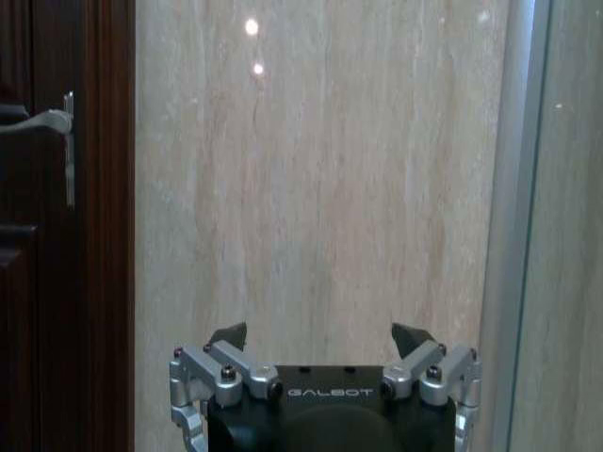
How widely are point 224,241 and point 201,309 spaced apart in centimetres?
7.7

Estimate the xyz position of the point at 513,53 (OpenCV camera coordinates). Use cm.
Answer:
(29.2, -18.3, 43.2)

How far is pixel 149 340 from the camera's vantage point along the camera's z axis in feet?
1.35

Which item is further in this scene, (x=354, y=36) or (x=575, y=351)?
(x=575, y=351)

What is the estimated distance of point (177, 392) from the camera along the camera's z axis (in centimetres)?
14.4

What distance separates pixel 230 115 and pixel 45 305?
390 millimetres

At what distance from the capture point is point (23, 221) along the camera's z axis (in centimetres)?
47.4

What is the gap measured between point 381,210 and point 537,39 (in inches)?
10.54

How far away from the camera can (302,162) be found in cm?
41.9

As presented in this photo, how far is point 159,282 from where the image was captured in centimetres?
40.7

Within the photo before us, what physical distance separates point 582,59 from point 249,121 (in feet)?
1.60

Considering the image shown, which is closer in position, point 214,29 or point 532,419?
point 214,29

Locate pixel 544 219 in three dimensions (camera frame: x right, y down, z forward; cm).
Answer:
(34.9, -0.7, 44.8)

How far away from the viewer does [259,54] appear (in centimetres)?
40.3

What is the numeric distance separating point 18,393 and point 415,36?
0.74m

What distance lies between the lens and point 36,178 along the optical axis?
1.544 ft

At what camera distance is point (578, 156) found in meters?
0.46

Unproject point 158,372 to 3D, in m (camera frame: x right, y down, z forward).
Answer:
(-0.203, 0.150, 0.415)

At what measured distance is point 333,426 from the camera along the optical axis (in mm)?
113

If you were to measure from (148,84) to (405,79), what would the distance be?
1.130 feet

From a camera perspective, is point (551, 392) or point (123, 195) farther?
point (551, 392)
